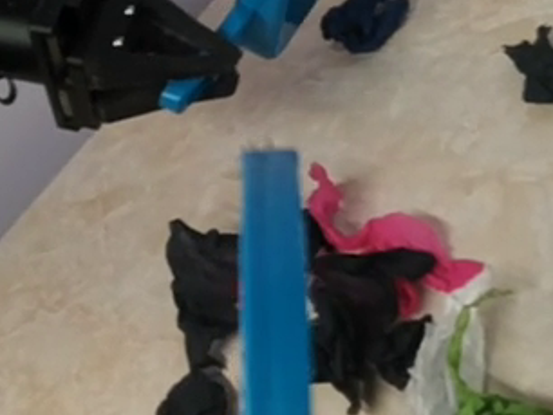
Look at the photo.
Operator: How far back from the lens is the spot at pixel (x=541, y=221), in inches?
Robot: 16.4 in or so.
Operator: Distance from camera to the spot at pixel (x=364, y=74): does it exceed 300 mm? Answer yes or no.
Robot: Yes
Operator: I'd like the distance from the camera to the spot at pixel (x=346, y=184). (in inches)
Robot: Roughly 20.3 in from the viewpoint.
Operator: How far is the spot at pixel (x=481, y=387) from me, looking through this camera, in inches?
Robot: It's about 14.8 in away.
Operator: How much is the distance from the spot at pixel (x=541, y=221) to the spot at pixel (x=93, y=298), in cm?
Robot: It comes to 30.2 cm.
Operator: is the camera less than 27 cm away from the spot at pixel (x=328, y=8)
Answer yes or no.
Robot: No
